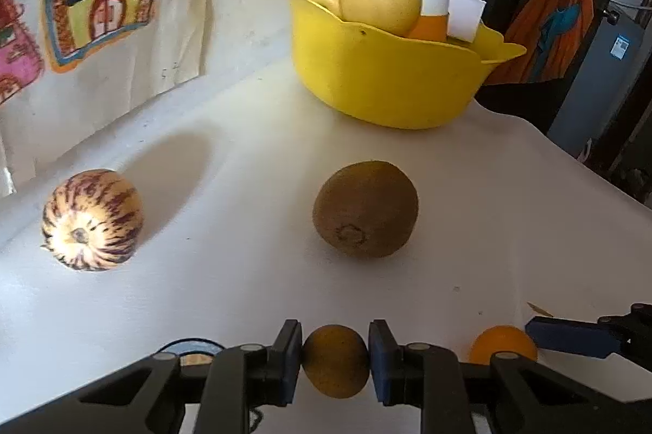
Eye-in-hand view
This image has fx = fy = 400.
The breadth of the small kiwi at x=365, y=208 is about 58 millimeters.
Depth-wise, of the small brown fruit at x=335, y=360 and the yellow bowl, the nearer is the small brown fruit.
